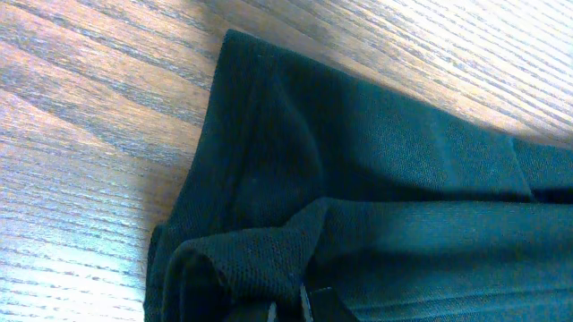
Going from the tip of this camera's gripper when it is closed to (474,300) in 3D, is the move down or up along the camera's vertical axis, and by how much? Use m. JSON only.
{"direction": "down", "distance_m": 0.038}

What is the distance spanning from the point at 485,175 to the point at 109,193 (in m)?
0.18

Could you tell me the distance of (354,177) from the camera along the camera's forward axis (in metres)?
0.13

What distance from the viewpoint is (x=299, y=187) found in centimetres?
12.4

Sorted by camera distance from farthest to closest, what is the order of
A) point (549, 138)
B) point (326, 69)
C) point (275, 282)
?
point (549, 138)
point (326, 69)
point (275, 282)

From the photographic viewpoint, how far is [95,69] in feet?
0.36

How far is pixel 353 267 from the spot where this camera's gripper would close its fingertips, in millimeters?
44

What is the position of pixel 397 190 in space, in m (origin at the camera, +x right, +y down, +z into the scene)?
(0.052, 0.014, 0.140)

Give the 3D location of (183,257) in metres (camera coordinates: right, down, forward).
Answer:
(-0.034, 0.031, 0.094)

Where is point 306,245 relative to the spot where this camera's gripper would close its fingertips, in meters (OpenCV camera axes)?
(0.007, -0.006, 0.002)

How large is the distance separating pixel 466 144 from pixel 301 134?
95 millimetres

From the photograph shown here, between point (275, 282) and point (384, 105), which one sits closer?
point (275, 282)

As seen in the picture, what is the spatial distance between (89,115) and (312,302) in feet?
0.34

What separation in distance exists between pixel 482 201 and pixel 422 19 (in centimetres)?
10.5

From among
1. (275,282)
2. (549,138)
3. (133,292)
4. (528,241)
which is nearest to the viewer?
(275,282)

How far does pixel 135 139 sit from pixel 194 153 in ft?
0.07

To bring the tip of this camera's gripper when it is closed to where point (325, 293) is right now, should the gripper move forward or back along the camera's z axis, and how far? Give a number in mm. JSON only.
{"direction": "back", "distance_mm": 31}

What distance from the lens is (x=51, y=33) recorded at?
10.7 cm

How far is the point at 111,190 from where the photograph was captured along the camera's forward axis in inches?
4.30

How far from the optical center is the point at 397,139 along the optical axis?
0.14m

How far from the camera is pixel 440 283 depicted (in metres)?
0.14

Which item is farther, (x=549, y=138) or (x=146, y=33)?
(x=549, y=138)

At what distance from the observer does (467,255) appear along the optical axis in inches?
5.65

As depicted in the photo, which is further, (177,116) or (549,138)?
(549,138)

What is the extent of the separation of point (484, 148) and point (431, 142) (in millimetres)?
39

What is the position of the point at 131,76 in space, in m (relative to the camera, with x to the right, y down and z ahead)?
(-0.062, -0.034, 0.114)

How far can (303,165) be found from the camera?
125 mm
